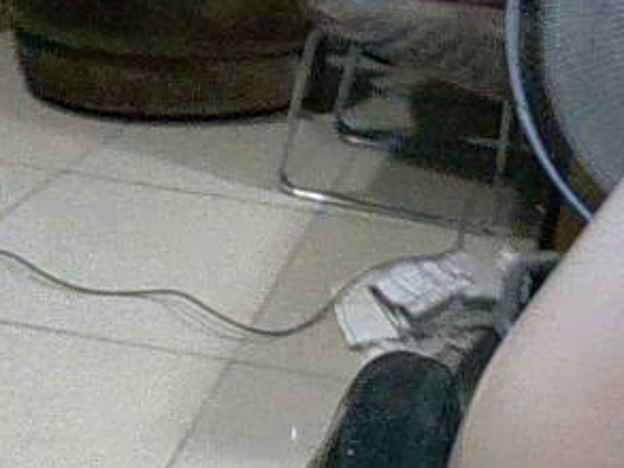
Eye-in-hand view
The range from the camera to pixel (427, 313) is 118.7 cm.
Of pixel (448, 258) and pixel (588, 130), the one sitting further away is pixel (448, 258).
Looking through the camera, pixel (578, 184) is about 71.5 cm away.
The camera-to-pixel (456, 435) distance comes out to 7.0 cm.
